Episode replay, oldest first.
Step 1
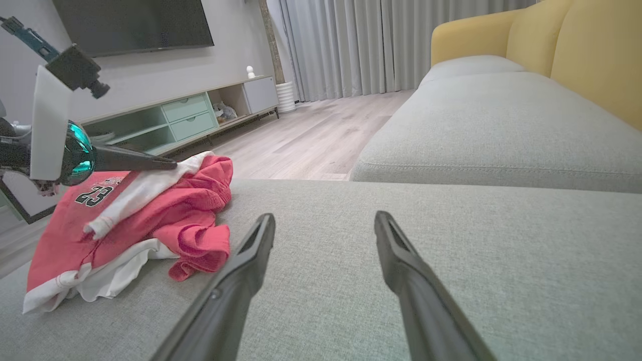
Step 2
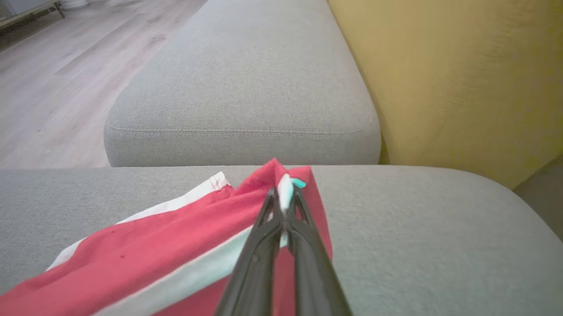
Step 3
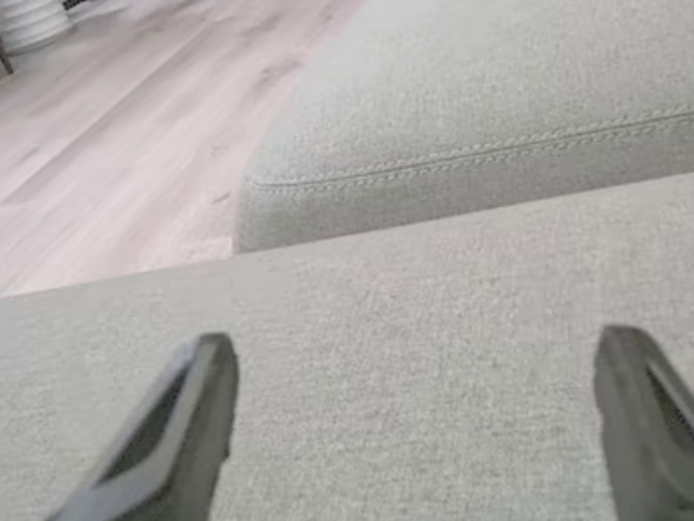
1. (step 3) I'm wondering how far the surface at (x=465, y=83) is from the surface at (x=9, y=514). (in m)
0.37m
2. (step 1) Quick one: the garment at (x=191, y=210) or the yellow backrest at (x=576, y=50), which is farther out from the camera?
the yellow backrest
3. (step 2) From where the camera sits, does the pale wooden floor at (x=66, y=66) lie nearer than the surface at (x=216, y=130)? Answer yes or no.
no
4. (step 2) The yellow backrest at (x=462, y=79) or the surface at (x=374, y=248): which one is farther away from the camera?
the yellow backrest at (x=462, y=79)
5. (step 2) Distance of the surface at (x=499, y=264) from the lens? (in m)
0.20m
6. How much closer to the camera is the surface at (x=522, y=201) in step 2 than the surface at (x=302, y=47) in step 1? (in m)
3.23m
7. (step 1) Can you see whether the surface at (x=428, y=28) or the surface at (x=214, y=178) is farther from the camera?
the surface at (x=428, y=28)
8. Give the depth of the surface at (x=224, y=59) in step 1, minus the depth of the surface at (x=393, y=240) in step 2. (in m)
2.44m
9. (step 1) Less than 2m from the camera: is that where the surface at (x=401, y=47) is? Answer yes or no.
no
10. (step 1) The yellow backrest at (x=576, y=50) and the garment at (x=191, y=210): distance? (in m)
1.32m
